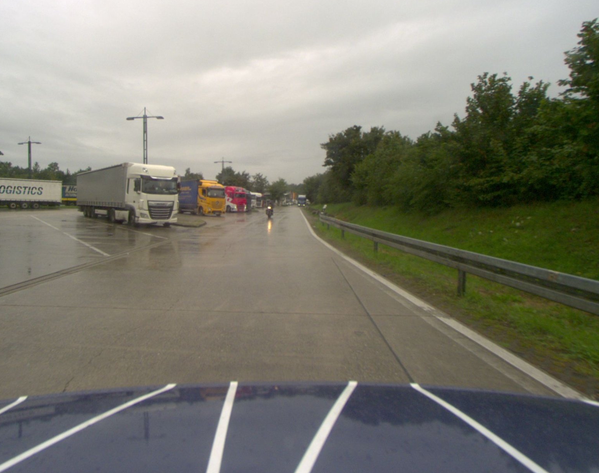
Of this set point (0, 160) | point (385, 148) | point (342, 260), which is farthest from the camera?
point (0, 160)

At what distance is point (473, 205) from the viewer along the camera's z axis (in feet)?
46.4

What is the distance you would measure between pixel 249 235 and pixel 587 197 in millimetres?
11742

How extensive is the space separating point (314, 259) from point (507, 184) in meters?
6.77

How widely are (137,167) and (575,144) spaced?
18943mm

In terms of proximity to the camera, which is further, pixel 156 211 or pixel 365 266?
pixel 156 211

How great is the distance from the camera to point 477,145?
1181cm

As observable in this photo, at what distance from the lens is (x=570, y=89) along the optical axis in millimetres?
8668

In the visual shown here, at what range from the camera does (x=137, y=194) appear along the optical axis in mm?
19317

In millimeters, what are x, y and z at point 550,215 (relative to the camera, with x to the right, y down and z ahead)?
(6022, -588, 10045)

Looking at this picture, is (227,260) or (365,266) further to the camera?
(227,260)

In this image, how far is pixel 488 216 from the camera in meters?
12.4

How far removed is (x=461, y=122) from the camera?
12491 millimetres

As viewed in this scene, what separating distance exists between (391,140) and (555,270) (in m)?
25.1

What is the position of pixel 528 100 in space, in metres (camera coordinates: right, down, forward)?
(6.65, -4.13, 11.71)

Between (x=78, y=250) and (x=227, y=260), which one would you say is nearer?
(x=227, y=260)

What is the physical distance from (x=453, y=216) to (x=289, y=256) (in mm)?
7273

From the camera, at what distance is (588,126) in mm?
8677

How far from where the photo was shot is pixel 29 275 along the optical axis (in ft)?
24.3

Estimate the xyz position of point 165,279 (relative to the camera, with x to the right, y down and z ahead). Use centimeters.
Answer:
(-298, 96, 742)

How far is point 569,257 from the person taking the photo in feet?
26.5

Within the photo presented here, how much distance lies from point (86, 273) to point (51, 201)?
4523cm

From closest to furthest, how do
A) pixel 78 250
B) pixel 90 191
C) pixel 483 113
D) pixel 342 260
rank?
pixel 342 260 < pixel 78 250 < pixel 483 113 < pixel 90 191
